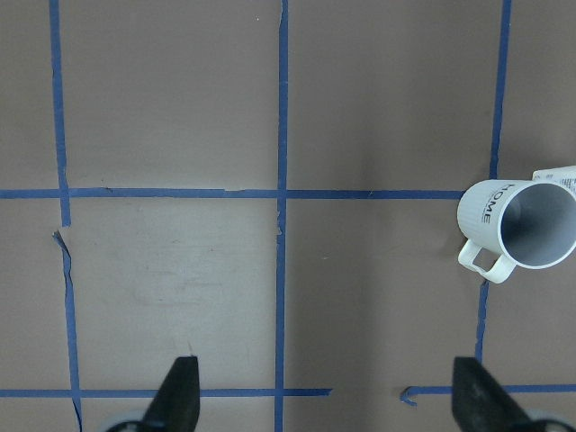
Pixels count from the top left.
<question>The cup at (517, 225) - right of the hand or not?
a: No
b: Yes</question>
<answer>b</answer>
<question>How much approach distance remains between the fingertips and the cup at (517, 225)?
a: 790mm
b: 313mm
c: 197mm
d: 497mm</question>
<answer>b</answer>
